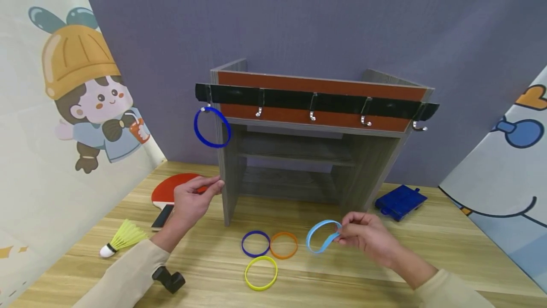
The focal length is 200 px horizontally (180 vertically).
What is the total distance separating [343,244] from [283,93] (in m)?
0.325

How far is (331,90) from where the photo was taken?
0.954ft

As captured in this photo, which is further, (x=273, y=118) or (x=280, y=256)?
(x=280, y=256)

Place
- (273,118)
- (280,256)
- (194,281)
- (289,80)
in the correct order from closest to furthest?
(289,80) → (273,118) → (194,281) → (280,256)

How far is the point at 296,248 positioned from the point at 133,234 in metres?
0.354

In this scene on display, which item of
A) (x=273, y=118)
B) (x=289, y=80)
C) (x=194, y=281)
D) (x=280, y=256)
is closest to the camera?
(x=289, y=80)

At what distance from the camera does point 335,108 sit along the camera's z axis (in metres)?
0.319

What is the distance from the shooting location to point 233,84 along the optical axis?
295 millimetres

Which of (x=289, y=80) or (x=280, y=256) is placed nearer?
(x=289, y=80)

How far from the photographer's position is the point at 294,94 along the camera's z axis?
0.300 meters

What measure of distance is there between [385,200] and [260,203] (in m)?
0.363

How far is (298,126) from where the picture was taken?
34.1 cm

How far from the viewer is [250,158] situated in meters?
0.726

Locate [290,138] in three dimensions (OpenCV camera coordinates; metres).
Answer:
(0.059, -0.054, 0.610)

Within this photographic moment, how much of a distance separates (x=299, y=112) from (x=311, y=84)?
0.048m

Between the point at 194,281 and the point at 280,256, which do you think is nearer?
the point at 194,281

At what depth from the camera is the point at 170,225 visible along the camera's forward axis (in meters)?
0.354

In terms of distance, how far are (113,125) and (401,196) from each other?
0.831 m

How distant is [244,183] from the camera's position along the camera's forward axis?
64.0cm

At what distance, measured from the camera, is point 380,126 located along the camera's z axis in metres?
0.319

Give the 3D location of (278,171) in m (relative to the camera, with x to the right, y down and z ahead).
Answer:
(0.024, 0.065, 0.695)

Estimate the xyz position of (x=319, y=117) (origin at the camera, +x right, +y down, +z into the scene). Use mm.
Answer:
(78, -66, 322)

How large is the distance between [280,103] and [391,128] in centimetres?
18.4
